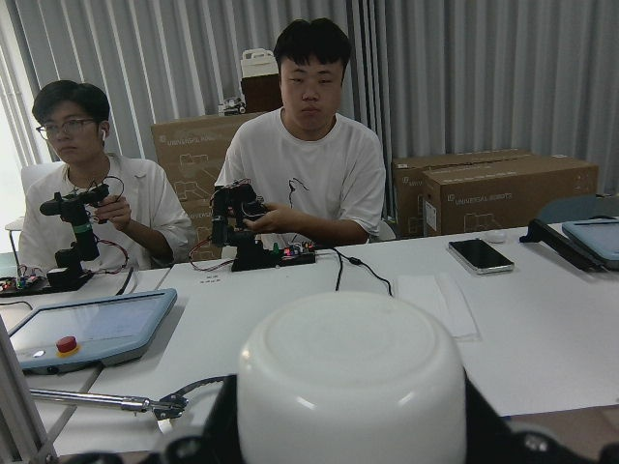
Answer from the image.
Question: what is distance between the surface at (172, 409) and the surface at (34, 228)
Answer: Measured point to point, the surface at (172, 409) and the surface at (34, 228) are 1023mm apart.

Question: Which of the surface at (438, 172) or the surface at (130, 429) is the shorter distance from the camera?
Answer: Of the surface at (438, 172) and the surface at (130, 429), nearest the camera position is the surface at (130, 429).

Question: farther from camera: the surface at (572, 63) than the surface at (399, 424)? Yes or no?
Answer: yes

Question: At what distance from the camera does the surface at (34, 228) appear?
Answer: The surface at (34, 228) has a depth from the camera of 1348mm.

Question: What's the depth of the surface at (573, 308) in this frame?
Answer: The photo places the surface at (573, 308) at a depth of 752mm.

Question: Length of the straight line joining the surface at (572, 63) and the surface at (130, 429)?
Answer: The surface at (572, 63) and the surface at (130, 429) are 3555mm apart.

